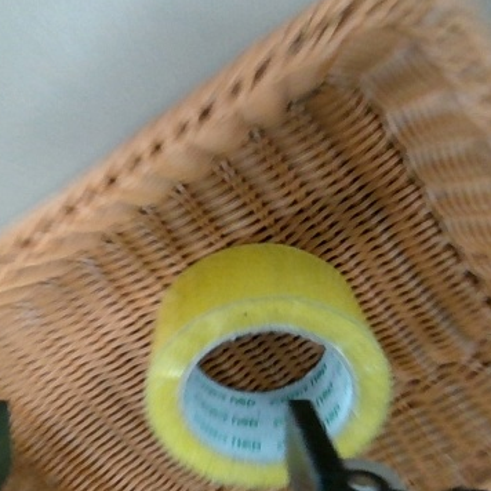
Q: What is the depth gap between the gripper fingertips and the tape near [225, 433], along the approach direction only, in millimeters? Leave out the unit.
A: 99
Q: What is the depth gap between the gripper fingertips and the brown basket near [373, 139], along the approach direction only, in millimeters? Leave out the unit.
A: 92
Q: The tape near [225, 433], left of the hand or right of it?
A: right
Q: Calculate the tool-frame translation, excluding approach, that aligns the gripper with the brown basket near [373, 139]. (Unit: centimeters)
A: 9.9 to the right; 9.0 up
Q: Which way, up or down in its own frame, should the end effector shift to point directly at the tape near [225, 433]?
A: down
